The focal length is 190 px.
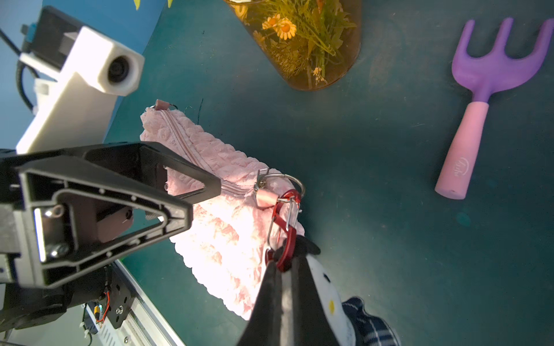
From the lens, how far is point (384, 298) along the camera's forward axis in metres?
0.226

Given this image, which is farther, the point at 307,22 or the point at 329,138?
the point at 329,138

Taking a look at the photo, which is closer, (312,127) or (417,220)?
(417,220)

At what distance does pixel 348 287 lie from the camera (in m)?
0.243

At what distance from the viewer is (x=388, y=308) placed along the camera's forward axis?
22.2 cm

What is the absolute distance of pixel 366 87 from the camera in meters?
0.291

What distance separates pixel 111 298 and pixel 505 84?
27.45 inches

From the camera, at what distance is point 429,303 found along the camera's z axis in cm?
20.9

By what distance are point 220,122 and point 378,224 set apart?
327mm

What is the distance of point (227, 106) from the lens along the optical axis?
0.402 meters

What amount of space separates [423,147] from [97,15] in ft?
2.572

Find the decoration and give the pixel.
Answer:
[325, 289]

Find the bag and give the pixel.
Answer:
[228, 239]

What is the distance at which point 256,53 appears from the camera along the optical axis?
1.314 ft

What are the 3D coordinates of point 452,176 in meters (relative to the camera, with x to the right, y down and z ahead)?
(0.188, 0.015, 0.209)

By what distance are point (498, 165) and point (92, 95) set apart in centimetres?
37.5

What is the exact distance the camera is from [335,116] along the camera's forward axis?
0.300 metres

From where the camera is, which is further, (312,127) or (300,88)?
(300,88)

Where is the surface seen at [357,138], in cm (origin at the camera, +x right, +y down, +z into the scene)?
(11.5, -3.1, 27.9)
